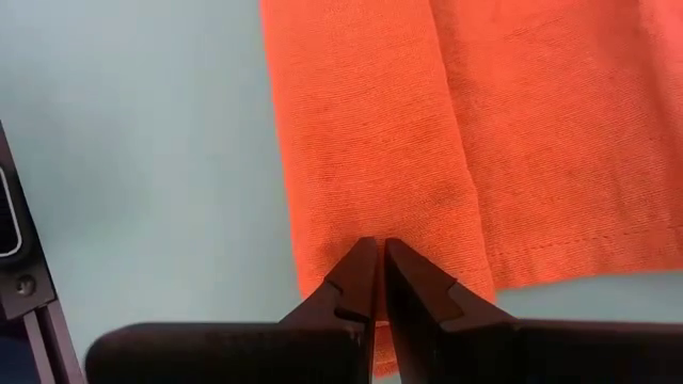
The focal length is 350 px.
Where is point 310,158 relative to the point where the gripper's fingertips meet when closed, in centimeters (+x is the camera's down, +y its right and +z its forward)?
(-3.1, -2.2, 0.7)

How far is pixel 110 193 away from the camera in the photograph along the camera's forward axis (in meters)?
0.141

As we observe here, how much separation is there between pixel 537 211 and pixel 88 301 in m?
0.172

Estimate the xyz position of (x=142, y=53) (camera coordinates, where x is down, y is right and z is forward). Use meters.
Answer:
(-0.060, -0.085, 0.146)

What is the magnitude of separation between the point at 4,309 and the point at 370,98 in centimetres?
17.3

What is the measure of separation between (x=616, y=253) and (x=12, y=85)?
24.9 cm

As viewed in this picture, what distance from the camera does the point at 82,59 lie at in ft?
0.496

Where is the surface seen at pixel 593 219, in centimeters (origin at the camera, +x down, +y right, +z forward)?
(0.8, 7.9, 10.8)

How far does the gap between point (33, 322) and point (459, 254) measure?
17.3cm

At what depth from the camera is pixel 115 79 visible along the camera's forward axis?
0.147 m

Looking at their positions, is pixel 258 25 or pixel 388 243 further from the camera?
pixel 258 25

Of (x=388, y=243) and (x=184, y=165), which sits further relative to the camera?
(x=184, y=165)

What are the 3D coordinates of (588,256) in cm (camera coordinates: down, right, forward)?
(2.0, 7.7, 10.7)

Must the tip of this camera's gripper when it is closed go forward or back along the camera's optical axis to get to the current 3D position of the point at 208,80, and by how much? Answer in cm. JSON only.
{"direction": "forward", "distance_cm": 2.9}

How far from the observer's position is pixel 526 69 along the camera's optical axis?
11.6cm

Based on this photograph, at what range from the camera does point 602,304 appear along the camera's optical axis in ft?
0.343

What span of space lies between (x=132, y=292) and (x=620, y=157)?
0.590ft

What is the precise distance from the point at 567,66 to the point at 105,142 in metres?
0.179

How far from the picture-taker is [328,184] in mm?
115

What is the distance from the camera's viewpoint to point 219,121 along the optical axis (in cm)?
13.5

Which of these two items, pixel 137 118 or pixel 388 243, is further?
pixel 137 118

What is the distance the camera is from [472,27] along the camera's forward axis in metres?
0.120

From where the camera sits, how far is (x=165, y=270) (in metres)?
0.133

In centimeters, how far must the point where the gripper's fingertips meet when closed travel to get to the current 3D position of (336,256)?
1.3

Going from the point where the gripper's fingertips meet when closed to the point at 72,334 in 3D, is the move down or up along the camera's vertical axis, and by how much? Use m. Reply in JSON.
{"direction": "down", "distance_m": 0.038}
